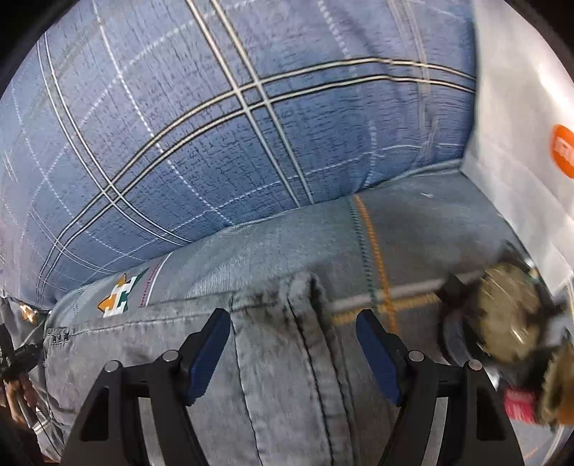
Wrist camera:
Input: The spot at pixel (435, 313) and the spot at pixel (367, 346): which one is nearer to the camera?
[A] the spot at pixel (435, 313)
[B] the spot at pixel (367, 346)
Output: [B] the spot at pixel (367, 346)
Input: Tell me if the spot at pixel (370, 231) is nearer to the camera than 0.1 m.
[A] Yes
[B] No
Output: [B] No
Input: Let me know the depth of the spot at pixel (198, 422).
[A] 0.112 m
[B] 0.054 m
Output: [A] 0.112 m
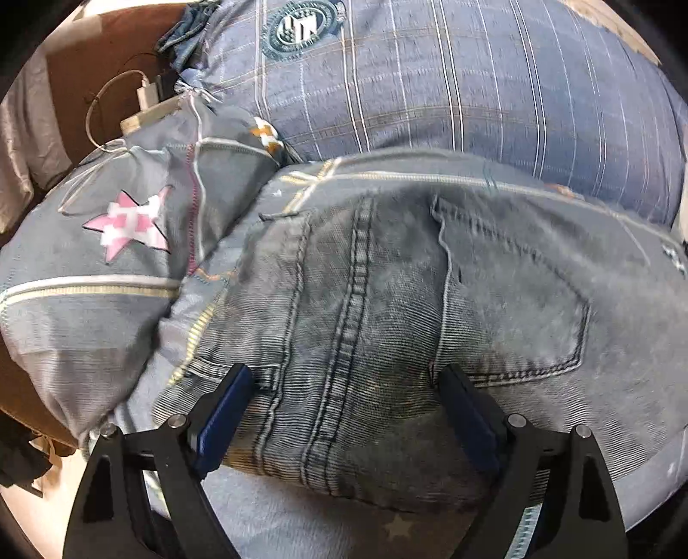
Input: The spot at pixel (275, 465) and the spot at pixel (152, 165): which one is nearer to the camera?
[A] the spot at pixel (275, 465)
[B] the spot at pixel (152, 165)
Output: [A] the spot at pixel (275, 465)
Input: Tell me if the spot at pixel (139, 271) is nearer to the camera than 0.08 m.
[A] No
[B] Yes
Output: [A] No
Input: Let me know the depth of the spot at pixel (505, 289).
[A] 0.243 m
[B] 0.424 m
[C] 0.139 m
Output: [C] 0.139 m
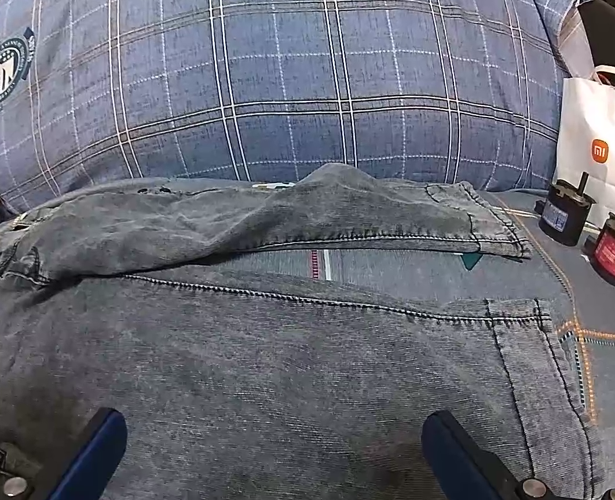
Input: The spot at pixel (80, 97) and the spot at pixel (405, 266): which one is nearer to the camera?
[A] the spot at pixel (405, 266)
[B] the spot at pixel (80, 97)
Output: [A] the spot at pixel (405, 266)
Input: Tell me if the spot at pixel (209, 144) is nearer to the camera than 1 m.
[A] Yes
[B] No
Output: [A] Yes
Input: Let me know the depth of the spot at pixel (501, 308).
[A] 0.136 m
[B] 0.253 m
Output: [B] 0.253 m
